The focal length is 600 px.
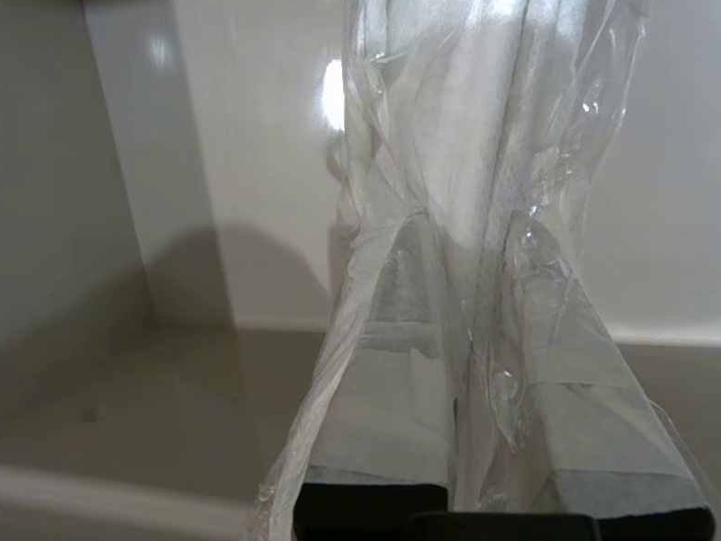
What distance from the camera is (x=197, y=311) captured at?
411mm

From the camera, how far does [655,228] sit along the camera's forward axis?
0.926 ft

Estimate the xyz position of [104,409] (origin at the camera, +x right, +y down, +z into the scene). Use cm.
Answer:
(-13.3, 7.3, 32.7)

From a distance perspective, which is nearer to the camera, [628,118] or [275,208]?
[628,118]

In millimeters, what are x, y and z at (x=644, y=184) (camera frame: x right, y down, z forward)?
(139, -42, 278)

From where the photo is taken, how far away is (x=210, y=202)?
0.386 m

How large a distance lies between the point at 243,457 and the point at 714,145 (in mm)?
256

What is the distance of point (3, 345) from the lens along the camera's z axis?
32.4 centimetres

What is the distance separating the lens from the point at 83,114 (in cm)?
37.1

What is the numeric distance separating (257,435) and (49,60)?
9.45 inches

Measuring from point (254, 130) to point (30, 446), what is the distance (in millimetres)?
201

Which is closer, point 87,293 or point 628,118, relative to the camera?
point 628,118

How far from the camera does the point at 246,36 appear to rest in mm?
341

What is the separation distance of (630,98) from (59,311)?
32.5 cm

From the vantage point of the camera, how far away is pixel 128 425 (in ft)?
1.016

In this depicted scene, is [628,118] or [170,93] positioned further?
[170,93]

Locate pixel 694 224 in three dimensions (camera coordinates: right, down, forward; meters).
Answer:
(0.162, -0.022, 0.274)

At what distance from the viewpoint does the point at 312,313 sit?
0.377 m

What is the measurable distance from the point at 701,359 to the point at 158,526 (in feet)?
0.833

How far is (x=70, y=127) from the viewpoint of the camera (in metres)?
0.362

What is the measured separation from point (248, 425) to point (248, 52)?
0.205m
